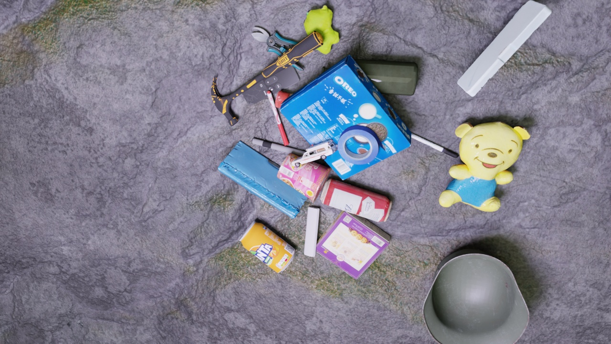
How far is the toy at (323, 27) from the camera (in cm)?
97.2
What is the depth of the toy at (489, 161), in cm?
98.2
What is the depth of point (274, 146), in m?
1.096
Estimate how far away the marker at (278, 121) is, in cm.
107.3
